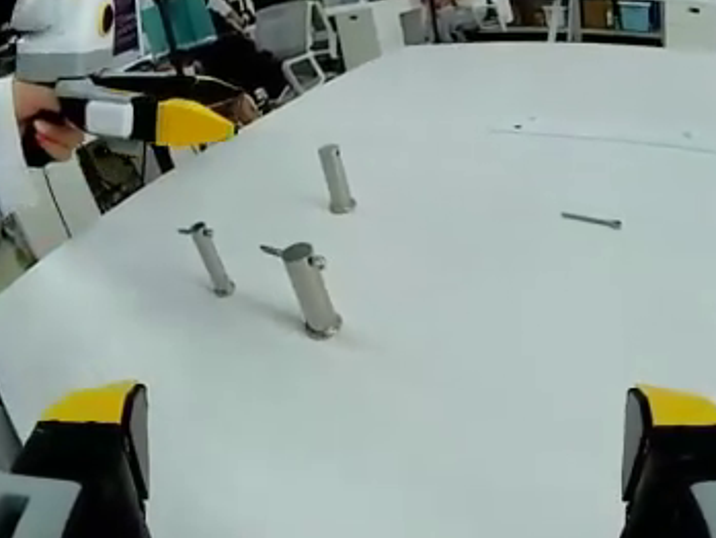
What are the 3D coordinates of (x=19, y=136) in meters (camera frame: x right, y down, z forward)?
(-0.233, -0.079, 0.220)

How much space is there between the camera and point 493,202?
0.375 metres

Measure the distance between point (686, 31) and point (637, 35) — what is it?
212.3 cm

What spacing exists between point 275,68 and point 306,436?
2.498 metres

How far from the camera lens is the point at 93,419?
0.114 meters

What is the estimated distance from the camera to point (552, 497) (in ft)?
0.549

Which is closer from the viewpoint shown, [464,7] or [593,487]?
[593,487]

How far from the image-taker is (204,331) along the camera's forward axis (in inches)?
12.42

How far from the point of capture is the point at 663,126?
42.0cm

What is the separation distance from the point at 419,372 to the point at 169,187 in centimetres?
48.0

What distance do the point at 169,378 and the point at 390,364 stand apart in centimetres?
15.4

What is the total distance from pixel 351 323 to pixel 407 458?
0.110 meters

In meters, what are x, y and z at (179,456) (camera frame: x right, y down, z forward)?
(-0.104, 0.115, 0.226)

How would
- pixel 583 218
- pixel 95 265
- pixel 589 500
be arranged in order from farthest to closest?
pixel 95 265
pixel 583 218
pixel 589 500

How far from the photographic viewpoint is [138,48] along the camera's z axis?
58.5 cm

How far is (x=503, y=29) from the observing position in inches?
140.30

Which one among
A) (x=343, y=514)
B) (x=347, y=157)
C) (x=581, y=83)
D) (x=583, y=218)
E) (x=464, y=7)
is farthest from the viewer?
(x=464, y=7)

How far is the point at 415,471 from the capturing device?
19.9cm

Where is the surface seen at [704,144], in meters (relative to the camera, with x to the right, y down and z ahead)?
(0.401, -0.124, 0.368)

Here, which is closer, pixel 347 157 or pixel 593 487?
pixel 593 487

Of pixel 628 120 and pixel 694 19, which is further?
pixel 694 19

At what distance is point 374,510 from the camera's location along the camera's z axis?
0.611 feet

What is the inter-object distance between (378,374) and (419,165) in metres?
0.282
